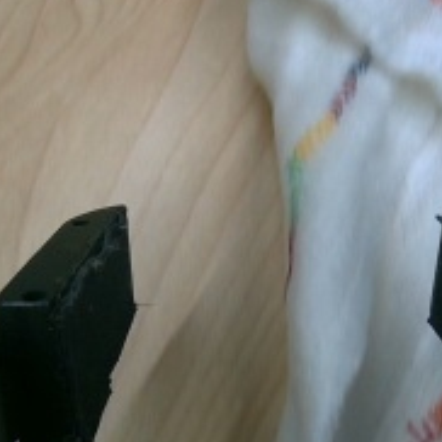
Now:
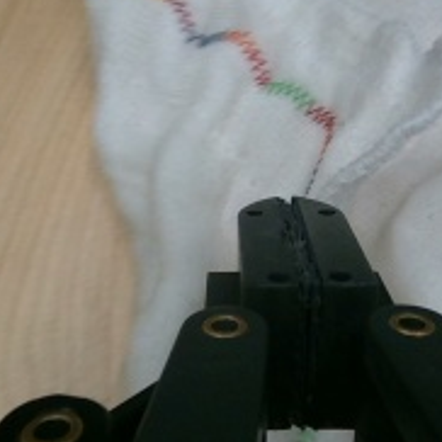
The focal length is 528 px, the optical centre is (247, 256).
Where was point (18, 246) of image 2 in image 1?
out of view
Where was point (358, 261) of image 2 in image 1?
on the gripper
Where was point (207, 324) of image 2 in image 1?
on the gripper
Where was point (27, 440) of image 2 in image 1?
on the gripper
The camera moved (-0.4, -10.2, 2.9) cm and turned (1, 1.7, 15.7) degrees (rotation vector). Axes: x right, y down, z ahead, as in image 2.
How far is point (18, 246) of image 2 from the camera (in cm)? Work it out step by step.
Match in image 1: out of view, so can't triangulate
Depth by eye ≈ 14.8 cm
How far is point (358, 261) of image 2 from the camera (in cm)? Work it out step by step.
Match in image 1: it moves with the camera, so can't triangulate
Depth by eye ≈ 8.7 cm
